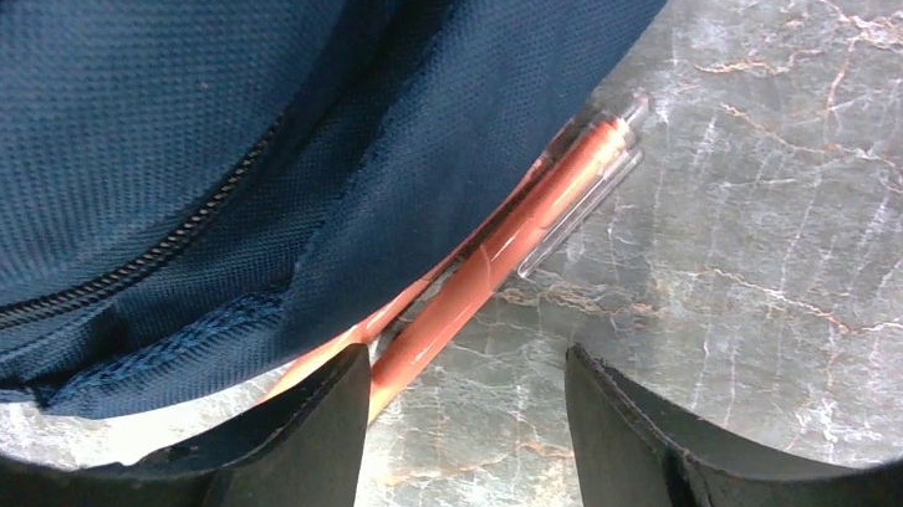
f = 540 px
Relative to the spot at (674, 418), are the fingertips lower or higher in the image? higher
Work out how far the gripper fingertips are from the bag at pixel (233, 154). 92mm
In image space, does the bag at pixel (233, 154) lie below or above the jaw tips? above
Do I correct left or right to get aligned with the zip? left
